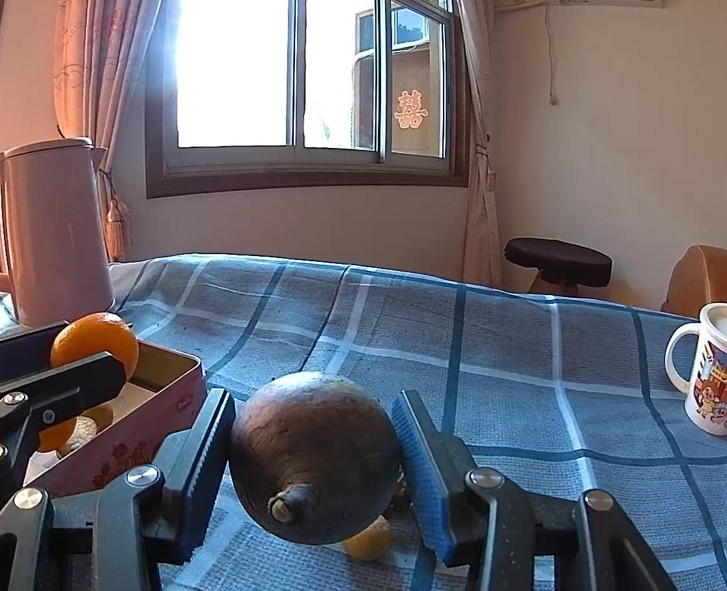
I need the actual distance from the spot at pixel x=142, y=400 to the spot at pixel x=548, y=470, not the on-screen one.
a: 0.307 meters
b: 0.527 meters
a

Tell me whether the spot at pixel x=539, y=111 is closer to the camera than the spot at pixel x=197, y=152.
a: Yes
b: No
b

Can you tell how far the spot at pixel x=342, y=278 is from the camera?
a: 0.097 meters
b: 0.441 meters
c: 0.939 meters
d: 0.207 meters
b

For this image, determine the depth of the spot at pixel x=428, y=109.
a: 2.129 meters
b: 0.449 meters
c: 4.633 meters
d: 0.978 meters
a

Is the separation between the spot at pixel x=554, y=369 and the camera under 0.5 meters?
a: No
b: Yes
b

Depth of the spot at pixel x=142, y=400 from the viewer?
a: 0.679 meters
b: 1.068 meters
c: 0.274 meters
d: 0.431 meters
c

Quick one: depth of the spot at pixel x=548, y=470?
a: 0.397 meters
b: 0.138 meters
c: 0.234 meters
c

